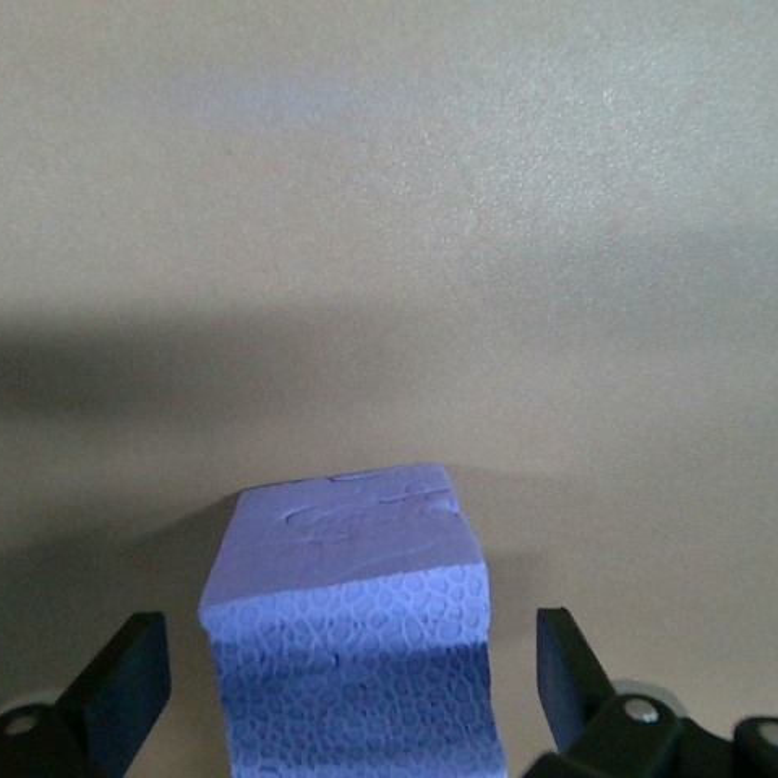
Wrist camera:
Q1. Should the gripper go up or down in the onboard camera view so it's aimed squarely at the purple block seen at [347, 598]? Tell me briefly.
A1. In the picture, up.

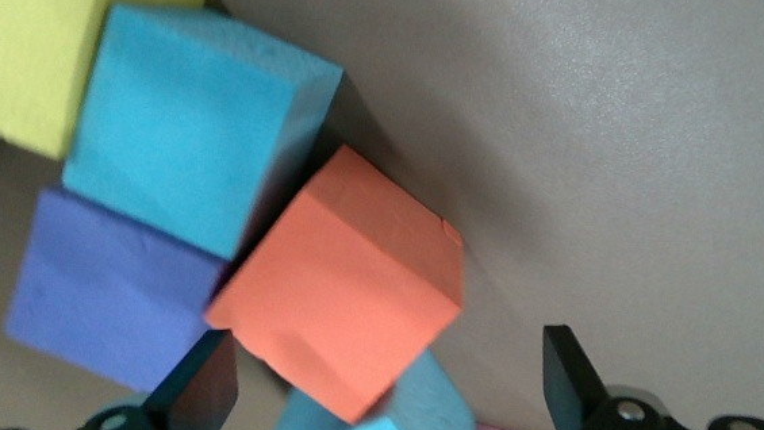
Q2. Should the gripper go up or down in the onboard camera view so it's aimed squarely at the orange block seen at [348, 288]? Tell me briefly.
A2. In the picture, up.

